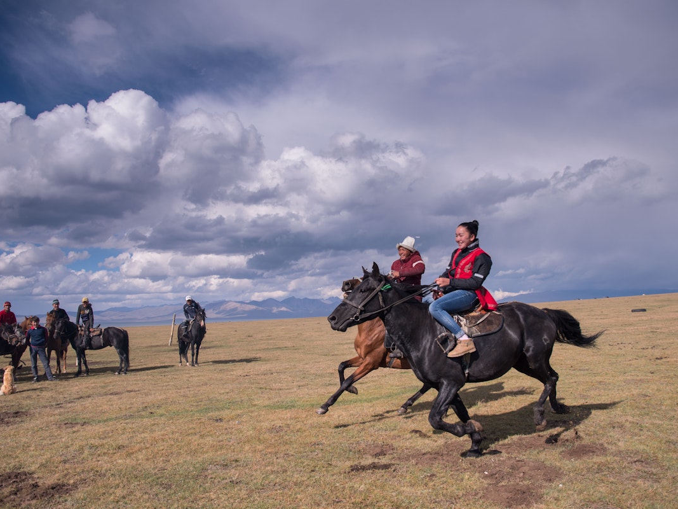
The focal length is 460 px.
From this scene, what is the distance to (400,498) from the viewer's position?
5.64 m

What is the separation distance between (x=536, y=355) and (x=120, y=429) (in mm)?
8469

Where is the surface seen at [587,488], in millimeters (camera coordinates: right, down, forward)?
(3076, 2896, 5659)

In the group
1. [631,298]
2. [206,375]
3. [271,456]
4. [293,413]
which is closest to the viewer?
[271,456]

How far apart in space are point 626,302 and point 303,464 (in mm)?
67380

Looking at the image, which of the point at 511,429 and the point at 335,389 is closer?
the point at 511,429

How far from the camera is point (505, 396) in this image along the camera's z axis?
11181 millimetres

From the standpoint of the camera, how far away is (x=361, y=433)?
28.2 feet

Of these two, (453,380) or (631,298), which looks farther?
(631,298)

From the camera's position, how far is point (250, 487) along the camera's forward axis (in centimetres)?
622

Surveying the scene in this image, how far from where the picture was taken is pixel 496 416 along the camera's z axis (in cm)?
933

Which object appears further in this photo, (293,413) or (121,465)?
(293,413)

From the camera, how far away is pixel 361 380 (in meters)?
14.9

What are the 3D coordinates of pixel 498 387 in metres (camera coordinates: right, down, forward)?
(4.33, 3.63, 12.41)

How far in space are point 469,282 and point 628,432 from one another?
12.8 ft

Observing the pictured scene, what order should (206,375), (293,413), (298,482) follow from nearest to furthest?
1. (298,482)
2. (293,413)
3. (206,375)

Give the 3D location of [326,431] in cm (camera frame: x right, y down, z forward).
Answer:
(-24, 343, 884)

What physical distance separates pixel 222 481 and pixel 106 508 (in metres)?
1.47

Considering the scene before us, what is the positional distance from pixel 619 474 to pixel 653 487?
476mm

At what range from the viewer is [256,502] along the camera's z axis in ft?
18.8

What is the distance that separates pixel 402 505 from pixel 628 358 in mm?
13821

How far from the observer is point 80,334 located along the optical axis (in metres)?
19.5

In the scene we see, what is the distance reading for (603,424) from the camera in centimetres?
824
